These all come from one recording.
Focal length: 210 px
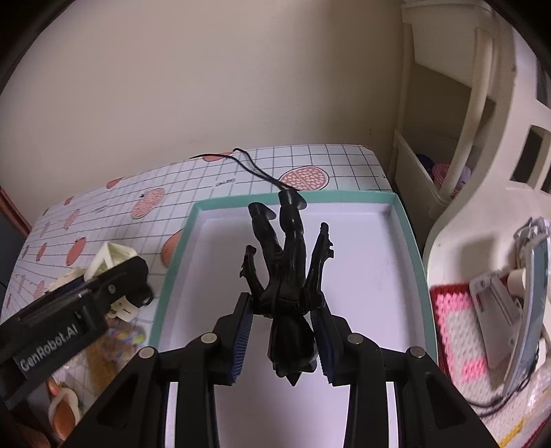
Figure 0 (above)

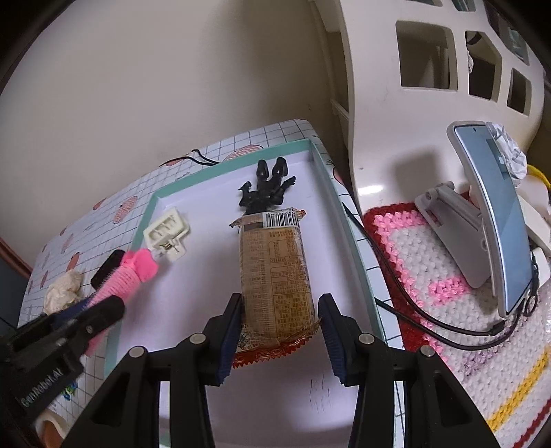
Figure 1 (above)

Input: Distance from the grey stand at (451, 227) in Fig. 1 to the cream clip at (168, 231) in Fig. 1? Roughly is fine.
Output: around 11 inches
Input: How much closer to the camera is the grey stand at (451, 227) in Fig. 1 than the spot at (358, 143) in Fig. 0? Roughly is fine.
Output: 9 inches
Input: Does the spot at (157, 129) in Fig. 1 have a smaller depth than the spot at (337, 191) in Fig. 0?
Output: no
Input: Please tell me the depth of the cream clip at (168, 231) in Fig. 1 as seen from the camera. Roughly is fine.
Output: around 8 inches
